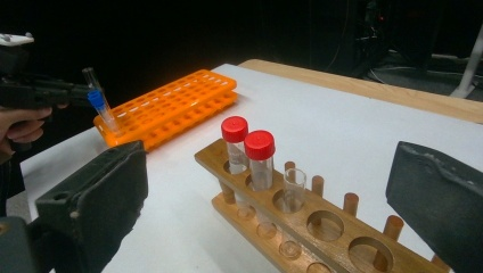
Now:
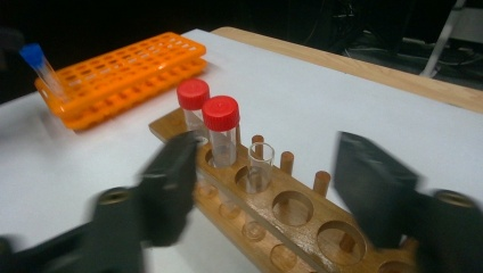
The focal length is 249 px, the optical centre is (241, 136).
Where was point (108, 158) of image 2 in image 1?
[155, 185]
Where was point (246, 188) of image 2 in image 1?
[282, 208]
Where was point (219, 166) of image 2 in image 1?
[257, 190]
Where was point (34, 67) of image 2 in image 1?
[96, 107]
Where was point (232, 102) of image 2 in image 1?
[269, 136]
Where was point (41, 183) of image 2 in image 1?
hidden
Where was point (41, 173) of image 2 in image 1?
hidden
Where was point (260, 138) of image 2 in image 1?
[291, 164]
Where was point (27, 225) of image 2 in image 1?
hidden
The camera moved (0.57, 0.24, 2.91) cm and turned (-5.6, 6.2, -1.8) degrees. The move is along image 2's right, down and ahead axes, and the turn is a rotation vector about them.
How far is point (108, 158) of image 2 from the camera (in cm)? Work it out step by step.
In image 1: (155, 185)
Lens distortion: small
Corrected for the turn = (155, 185) rotated by (5.6, -6.2, 1.8) degrees = (124, 159)
Shift in x = 124 - 108 = 16 px
Pixels from centre = 124 - 241 = -117 px
Depth = (focal length * move right - pixels from centre * move ahead) / shift = (249 * 0.57 - (-117) * 2.91) / 16 = (141.93 - (-340.47)) / 16 = 482.4 / 16 = 30.1 cm
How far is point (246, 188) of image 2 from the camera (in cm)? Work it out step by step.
In image 1: (282, 208)
Lens distortion: small
Corrected for the turn = (282, 208) rotated by (5.6, -6.2, 1.8) degrees = (252, 182)
Shift in x = 252 - 246 = 6 px, too small to triangulate
Depth: about 15.3 cm
